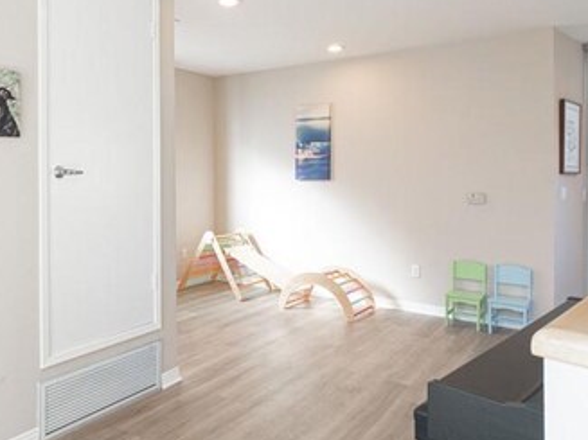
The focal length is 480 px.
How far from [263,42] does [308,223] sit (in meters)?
2.11

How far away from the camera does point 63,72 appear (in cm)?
229

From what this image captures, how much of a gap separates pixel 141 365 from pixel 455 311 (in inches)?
119

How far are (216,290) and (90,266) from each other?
3198mm

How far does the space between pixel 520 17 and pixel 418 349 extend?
270 cm

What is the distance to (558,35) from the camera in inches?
167

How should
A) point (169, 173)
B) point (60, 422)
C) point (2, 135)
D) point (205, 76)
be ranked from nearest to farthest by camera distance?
point (2, 135) < point (60, 422) < point (169, 173) < point (205, 76)

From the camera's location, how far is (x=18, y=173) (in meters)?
2.15

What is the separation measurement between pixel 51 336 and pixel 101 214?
663 mm

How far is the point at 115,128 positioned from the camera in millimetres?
2602

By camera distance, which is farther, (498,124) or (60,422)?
(498,124)

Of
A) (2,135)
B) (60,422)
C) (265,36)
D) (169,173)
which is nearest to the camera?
(2,135)

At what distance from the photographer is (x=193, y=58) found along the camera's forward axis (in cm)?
495

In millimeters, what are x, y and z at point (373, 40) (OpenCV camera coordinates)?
(720, -1679, 4412)

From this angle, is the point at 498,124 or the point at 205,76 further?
the point at 205,76

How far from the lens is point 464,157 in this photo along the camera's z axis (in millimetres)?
4609

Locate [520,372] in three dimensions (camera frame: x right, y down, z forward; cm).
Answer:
(73, 49, 173)

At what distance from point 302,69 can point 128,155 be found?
319 centimetres

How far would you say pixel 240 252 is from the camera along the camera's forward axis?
5501 millimetres

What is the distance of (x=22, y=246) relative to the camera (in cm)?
219

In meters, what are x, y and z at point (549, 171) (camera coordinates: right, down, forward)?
(2.11, -0.43, 4.25)

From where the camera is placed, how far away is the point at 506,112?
4.38m
